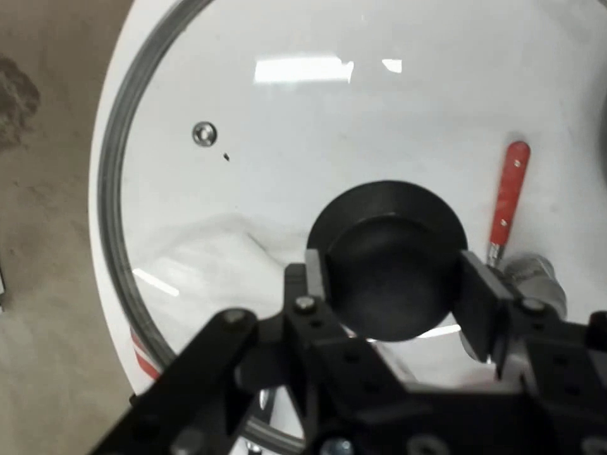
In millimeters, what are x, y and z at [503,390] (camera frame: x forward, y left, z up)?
(105, -45, -37)

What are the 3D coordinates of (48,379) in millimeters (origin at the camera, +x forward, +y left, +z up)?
(1690, 932, -556)

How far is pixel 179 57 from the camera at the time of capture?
43.1 centimetres

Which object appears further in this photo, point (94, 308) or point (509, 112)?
point (94, 308)

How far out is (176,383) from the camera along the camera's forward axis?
0.311 feet

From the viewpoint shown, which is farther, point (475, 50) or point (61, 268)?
point (61, 268)

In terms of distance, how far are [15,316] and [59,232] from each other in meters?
0.415

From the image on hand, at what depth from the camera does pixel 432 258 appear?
163mm

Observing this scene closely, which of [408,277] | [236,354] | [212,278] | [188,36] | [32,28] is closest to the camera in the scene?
[236,354]

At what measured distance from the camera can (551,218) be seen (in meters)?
0.396

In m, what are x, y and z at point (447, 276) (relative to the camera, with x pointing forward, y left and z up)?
(0.164, -0.051, -0.017)

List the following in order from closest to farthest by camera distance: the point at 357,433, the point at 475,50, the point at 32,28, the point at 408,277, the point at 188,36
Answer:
the point at 357,433 → the point at 408,277 → the point at 475,50 → the point at 188,36 → the point at 32,28

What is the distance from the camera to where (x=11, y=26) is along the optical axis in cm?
129.6

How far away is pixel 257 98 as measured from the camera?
42.7 centimetres

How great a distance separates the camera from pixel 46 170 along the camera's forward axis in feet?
4.646

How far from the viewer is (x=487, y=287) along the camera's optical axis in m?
0.139

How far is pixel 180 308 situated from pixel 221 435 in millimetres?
417

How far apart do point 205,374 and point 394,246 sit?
8.8cm

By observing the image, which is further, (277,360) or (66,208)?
(66,208)

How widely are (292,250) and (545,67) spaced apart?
270mm

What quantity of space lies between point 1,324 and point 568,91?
6.203 feet

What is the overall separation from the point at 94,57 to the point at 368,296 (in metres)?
1.340

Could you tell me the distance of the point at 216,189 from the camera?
0.469m
